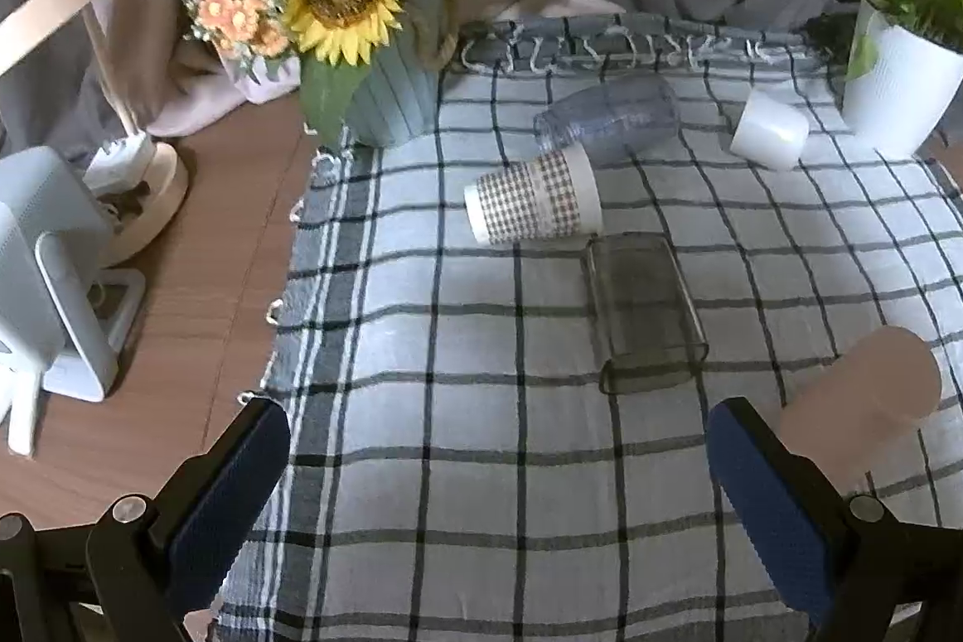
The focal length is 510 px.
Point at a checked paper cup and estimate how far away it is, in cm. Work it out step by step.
Location: (546, 198)
Edge pixels: (469, 217), (596, 186)
Span in pixels = sqrt((596 - 469)^2 + (217 - 186)^2) = 131 px
Actual span ≈ 9.5 cm
Distance from the camera = focal length * actual span / span in pixels = 510 * 9.5 / 131 = 37.0 cm
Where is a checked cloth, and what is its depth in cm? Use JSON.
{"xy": [477, 530], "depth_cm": 27.0}
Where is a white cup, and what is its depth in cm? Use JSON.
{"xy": [772, 130], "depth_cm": 40.2}
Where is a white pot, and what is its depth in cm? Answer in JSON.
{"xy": [901, 82], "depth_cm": 37.5}
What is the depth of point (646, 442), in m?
0.30
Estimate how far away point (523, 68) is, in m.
0.56
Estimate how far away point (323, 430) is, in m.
0.32
